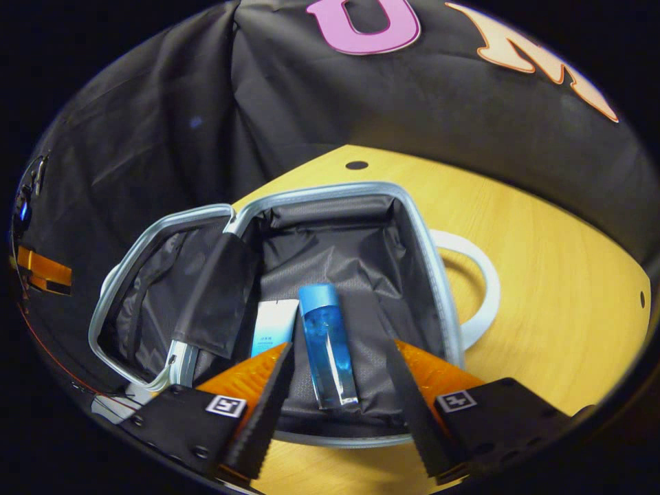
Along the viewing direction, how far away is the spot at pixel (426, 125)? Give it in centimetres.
Around 42 centimetres.
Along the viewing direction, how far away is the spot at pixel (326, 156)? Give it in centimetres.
Around 61 centimetres.
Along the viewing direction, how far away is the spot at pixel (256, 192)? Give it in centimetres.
Around 52 centimetres.
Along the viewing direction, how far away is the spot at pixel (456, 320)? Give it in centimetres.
Around 13 centimetres.
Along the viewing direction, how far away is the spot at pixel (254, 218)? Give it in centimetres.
Around 30 centimetres.
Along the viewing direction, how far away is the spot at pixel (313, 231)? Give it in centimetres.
Around 32 centimetres.
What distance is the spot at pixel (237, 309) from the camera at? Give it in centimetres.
Around 21 centimetres.
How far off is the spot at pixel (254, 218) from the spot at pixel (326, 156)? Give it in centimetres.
Around 42 centimetres.
